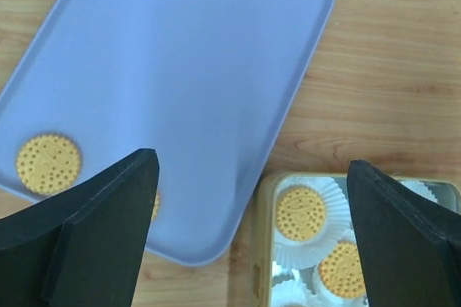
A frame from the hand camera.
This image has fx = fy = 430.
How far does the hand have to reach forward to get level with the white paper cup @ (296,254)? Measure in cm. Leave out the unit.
6
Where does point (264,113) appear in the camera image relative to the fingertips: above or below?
above
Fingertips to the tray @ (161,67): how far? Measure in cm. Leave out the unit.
25
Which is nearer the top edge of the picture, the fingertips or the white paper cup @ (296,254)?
the fingertips
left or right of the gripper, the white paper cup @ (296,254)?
right
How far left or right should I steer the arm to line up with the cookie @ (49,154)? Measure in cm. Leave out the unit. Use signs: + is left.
16
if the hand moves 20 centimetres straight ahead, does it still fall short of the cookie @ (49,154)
no
